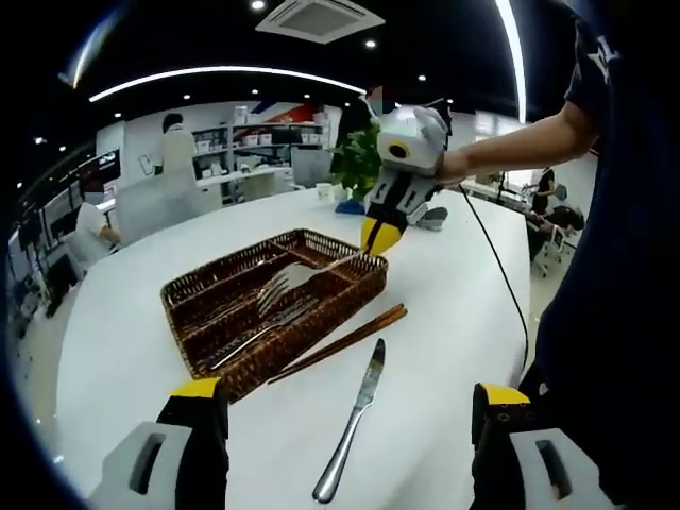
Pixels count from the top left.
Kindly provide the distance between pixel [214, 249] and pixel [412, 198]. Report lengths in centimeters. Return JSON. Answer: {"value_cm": 41.7}
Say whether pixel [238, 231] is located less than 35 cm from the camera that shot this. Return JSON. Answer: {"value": false}
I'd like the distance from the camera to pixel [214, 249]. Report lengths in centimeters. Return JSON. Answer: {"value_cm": 42.8}
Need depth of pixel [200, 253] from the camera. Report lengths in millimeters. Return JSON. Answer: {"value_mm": 410}
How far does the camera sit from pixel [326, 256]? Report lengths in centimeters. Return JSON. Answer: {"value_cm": 41.0}
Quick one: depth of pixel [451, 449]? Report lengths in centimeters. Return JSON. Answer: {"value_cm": 15.0}
